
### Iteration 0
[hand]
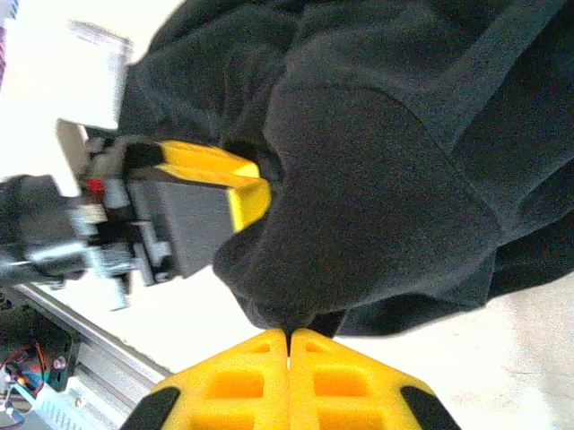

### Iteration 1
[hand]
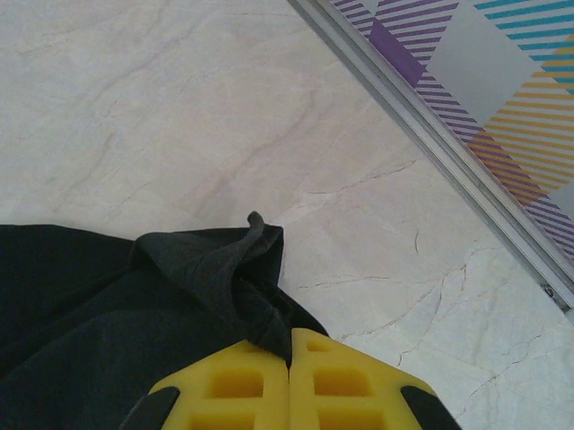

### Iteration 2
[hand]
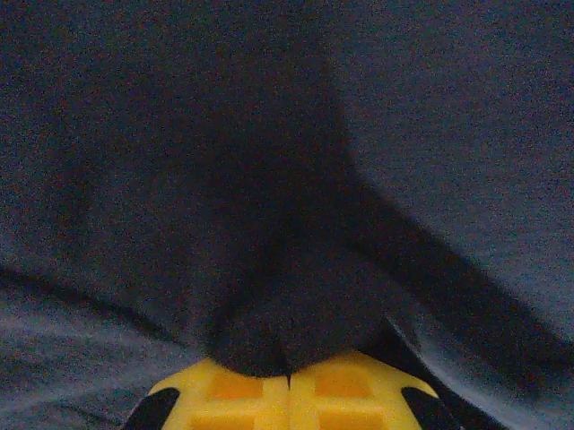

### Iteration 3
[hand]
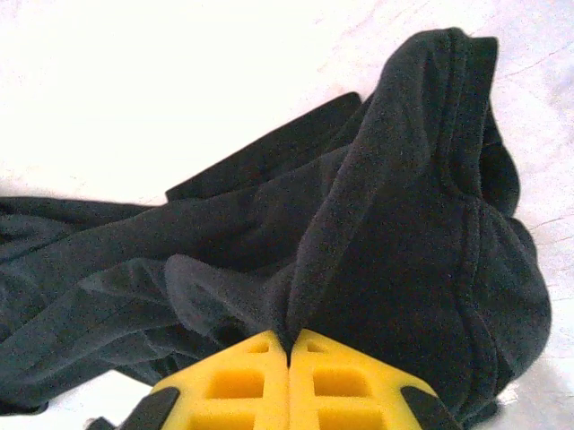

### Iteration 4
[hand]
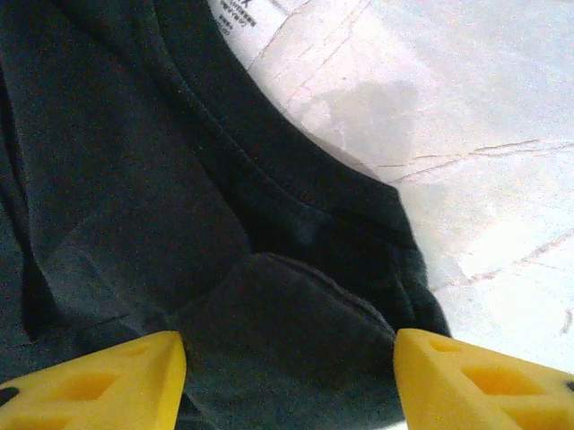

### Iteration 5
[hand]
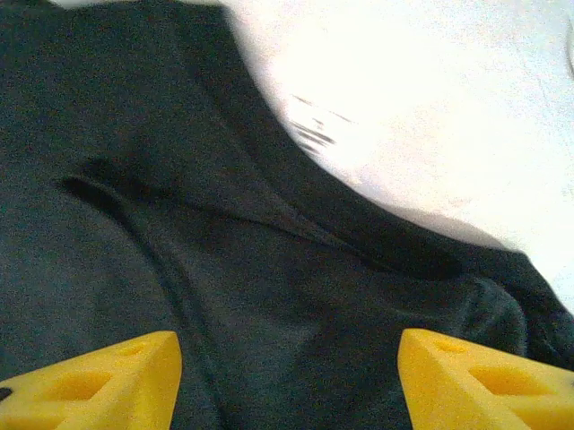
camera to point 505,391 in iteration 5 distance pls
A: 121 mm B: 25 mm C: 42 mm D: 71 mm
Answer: D
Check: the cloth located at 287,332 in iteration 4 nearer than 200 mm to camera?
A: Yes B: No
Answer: A
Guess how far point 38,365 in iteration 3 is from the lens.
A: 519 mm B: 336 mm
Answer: B
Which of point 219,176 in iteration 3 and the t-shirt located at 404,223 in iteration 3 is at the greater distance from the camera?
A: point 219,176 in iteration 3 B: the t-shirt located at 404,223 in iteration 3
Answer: A
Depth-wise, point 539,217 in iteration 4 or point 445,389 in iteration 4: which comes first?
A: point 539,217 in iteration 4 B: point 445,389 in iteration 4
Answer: B
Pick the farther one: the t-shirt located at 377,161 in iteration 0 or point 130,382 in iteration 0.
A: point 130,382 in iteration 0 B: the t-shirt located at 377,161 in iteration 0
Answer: A
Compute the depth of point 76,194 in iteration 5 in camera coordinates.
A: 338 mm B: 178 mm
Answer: B
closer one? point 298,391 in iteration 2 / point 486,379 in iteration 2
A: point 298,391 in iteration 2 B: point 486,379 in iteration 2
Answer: A
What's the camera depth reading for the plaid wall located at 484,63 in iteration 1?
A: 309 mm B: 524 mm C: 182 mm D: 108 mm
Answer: A
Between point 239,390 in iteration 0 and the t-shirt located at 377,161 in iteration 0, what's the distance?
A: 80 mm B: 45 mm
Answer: A
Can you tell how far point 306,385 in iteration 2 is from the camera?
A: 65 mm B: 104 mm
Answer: A
